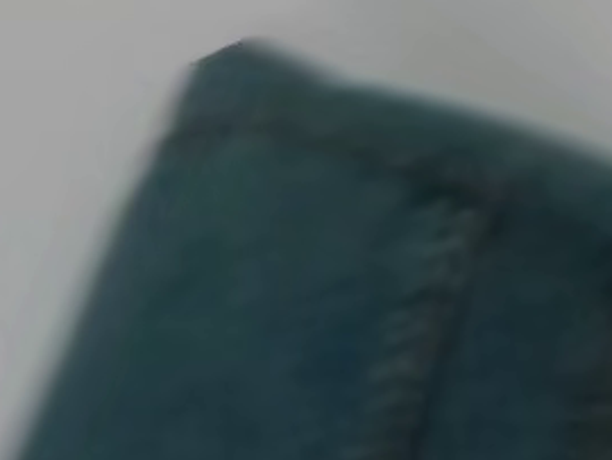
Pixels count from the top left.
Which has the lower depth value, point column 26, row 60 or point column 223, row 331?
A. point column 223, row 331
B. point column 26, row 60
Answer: A
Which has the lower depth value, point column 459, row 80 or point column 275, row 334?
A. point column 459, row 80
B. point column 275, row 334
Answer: B
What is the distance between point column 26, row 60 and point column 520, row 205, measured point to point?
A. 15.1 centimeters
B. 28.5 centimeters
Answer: A
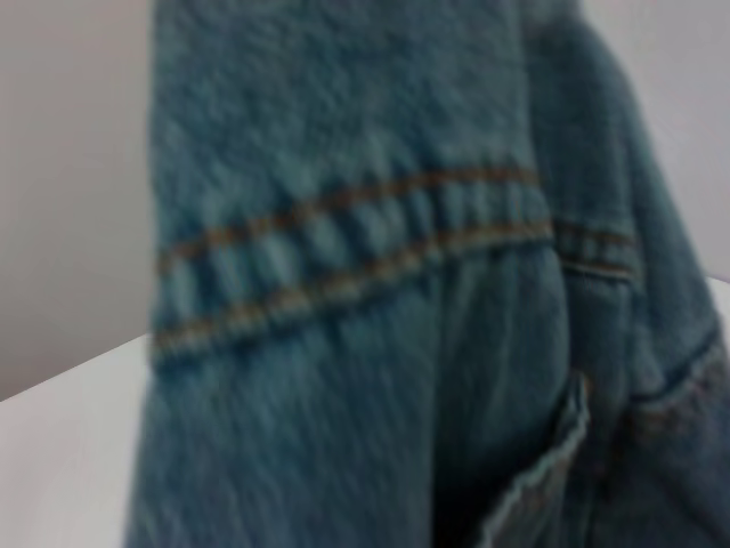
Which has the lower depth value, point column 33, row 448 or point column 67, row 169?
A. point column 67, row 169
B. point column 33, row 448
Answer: B
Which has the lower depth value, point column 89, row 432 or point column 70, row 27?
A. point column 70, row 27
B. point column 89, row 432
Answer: B
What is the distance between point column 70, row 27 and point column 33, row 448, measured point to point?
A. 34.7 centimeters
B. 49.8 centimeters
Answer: A
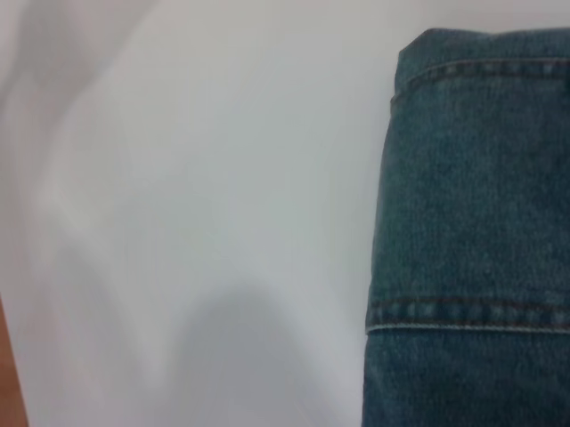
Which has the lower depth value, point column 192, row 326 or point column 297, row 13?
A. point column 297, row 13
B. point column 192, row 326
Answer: B
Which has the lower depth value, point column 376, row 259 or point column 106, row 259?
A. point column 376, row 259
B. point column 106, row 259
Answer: A
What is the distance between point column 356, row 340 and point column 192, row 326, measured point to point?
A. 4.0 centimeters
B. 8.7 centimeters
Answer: B
